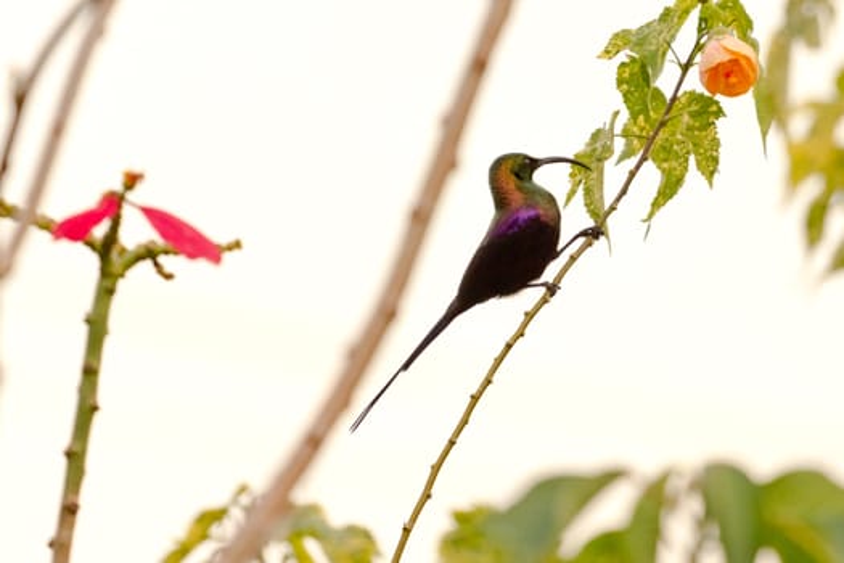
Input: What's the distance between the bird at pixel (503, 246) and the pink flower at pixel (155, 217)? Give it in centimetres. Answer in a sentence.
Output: My estimate is 26 cm.
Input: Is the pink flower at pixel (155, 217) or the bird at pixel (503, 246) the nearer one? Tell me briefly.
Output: the pink flower
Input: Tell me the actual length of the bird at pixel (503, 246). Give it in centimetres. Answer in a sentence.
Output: I'd put the bird at pixel (503, 246) at 17 cm.
